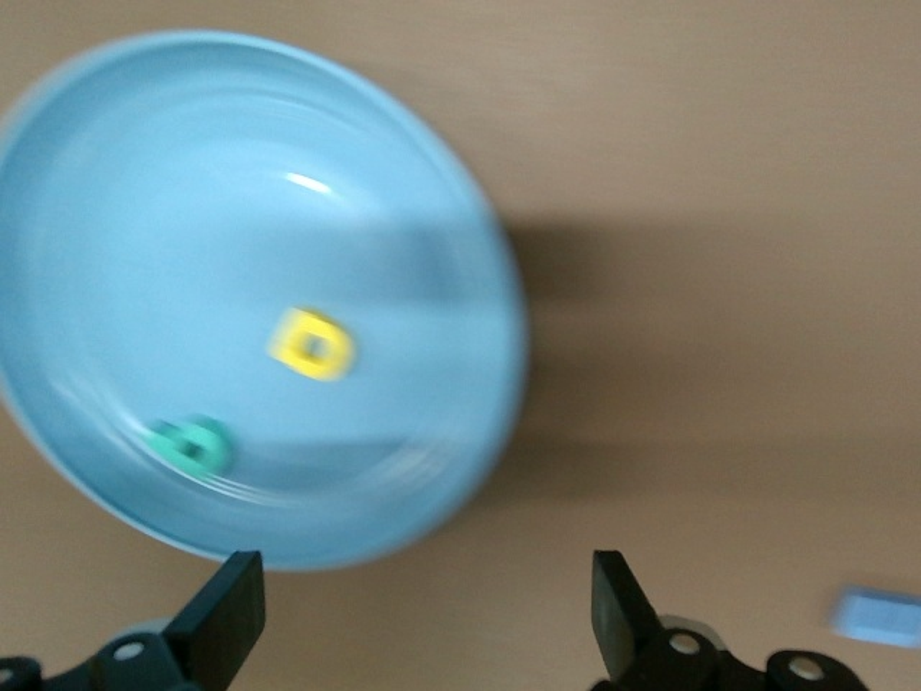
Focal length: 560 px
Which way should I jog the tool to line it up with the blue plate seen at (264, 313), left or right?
left
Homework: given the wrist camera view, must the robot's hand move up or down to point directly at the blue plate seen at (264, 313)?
up
